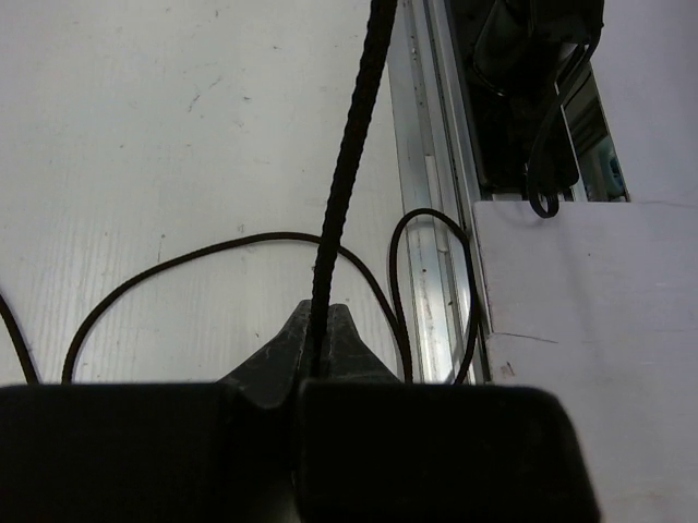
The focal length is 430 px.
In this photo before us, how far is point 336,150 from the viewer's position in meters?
0.296

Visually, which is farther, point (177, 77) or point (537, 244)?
point (177, 77)

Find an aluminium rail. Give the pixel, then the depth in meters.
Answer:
(431, 217), 0.292 meters

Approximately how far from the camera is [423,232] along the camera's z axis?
286 millimetres

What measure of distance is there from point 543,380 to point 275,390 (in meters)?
0.229

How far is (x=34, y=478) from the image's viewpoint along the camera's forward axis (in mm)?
31

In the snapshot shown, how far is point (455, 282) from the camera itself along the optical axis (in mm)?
278

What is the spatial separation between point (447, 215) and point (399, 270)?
0.191 feet

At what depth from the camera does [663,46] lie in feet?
1.170

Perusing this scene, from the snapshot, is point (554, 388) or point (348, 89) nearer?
point (554, 388)

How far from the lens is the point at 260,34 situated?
323mm

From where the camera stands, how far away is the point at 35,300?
0.248m

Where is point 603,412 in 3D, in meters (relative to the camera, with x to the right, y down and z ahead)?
(0.157, 0.088, 0.253)

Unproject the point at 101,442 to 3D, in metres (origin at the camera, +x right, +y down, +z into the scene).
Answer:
(-0.018, 0.013, 0.032)

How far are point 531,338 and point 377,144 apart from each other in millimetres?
164

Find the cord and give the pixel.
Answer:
(350,163)

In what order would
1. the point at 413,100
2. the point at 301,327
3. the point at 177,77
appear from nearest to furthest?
the point at 301,327
the point at 177,77
the point at 413,100

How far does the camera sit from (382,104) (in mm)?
312

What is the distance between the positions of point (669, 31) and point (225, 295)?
1.396 ft
